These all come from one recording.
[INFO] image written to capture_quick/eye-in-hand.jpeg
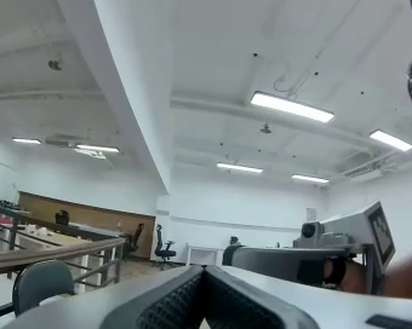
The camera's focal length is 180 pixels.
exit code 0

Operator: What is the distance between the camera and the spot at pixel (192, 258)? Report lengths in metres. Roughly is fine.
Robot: 5.1 metres.
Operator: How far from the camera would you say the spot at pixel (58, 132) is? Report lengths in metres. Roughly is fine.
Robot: 4.5 metres.
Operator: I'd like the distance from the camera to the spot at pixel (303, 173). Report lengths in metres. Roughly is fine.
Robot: 5.0 metres.
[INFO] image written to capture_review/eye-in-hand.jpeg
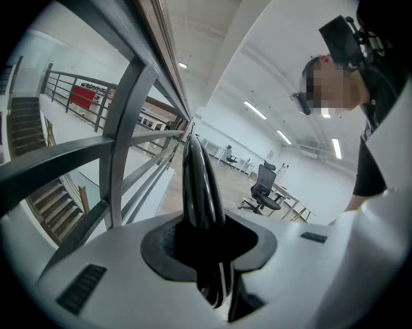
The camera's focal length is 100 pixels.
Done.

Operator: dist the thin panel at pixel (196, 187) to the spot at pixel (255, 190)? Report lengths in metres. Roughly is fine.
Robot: 1.9 metres.
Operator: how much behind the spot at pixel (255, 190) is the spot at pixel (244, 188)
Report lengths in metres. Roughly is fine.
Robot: 1.4 metres.
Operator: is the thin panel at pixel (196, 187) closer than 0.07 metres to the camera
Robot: No.
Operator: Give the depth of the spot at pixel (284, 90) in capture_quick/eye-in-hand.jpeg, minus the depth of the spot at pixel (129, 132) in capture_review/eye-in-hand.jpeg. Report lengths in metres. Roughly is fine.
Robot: 2.9 metres.
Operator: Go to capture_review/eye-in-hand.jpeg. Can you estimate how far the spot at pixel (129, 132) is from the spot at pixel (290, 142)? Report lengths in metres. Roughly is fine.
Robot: 6.2 metres.
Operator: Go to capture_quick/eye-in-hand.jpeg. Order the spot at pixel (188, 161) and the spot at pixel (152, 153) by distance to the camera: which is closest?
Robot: The spot at pixel (152, 153).
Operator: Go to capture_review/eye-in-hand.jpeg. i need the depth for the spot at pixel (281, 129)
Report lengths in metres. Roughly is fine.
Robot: 4.5 metres.
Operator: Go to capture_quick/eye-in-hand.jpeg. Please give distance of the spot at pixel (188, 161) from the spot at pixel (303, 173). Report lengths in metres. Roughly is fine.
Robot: 3.5 metres.
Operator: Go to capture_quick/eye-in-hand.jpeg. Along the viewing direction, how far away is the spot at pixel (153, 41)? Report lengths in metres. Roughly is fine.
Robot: 1.8 metres.
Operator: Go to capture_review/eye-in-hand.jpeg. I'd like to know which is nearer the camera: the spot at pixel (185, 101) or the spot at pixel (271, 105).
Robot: The spot at pixel (185, 101).
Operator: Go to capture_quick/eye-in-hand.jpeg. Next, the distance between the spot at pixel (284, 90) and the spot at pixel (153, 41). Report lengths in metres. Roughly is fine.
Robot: 2.3 metres.
